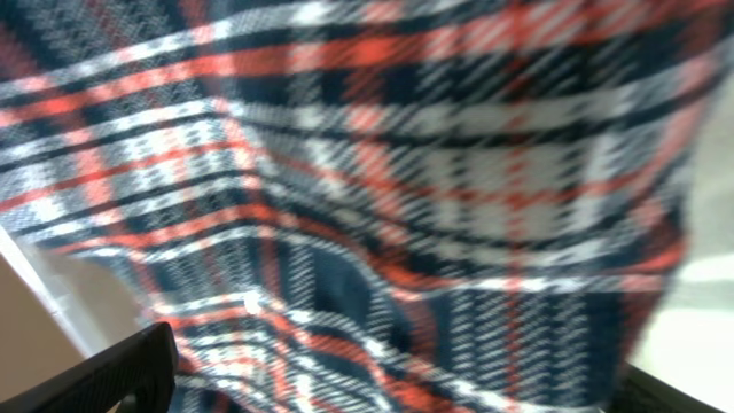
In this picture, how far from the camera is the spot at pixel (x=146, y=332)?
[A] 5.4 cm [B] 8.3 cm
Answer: B
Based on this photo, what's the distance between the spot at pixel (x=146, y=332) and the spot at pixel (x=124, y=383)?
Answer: 1.2 cm
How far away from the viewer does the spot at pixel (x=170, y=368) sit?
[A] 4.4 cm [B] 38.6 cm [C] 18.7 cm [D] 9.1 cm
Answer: D
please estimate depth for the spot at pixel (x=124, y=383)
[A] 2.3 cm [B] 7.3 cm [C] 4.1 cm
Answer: B
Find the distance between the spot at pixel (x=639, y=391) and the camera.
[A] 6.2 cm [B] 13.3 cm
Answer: A
